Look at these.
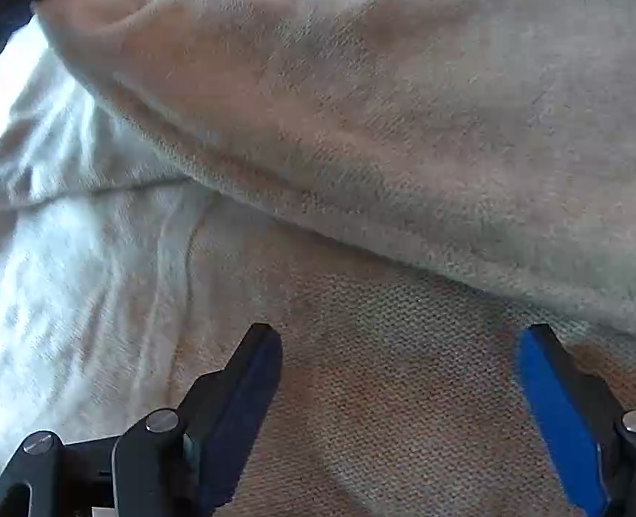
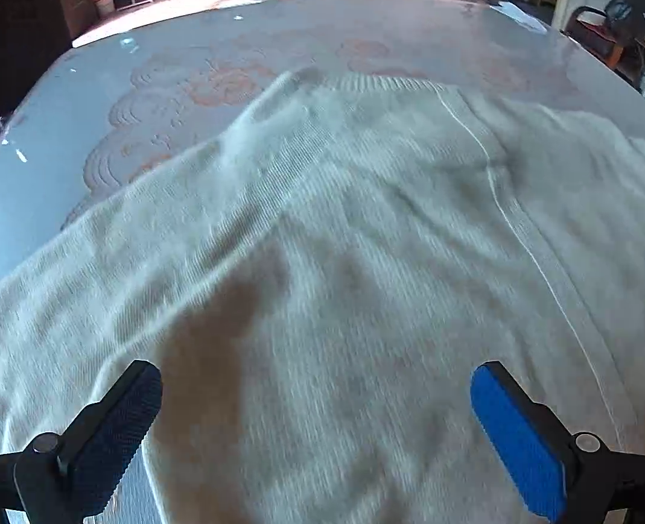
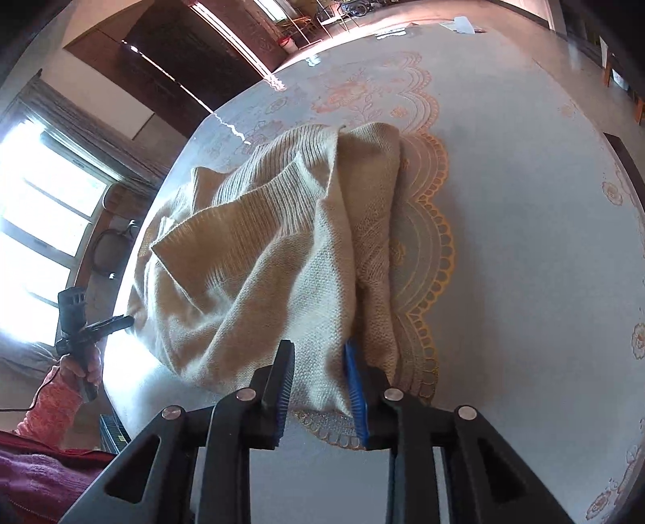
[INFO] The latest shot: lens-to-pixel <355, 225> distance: 19 cm
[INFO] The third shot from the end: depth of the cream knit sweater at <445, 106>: 15 cm
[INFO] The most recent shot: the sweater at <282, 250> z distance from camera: 20 cm
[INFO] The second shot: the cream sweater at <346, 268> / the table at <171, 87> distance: 29 cm
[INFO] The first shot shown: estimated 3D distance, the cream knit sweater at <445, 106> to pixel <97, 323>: 20 cm
